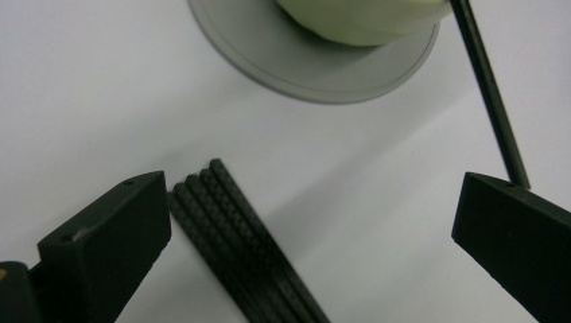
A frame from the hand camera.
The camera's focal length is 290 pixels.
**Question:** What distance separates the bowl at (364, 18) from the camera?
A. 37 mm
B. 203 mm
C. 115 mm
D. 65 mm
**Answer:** C.

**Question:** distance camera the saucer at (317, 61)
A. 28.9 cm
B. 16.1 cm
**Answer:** B.

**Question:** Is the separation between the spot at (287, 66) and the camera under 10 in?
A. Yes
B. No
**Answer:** A.

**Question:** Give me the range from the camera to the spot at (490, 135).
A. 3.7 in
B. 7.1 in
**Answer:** B.

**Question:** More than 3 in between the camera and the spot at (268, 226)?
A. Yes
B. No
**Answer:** A.

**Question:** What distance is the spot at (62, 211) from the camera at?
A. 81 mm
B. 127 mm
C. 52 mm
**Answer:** B.

